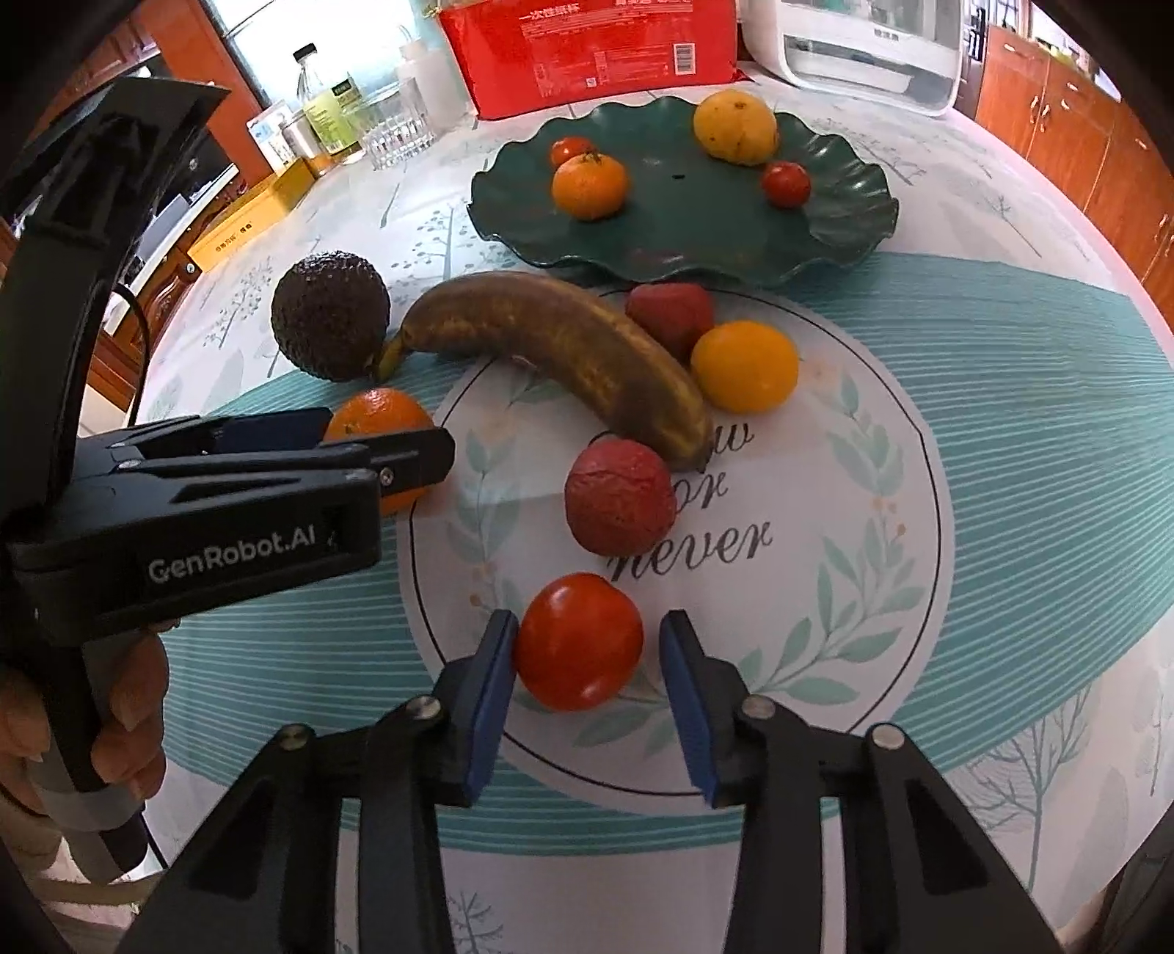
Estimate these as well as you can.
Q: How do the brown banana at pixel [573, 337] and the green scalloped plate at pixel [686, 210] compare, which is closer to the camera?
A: the brown banana
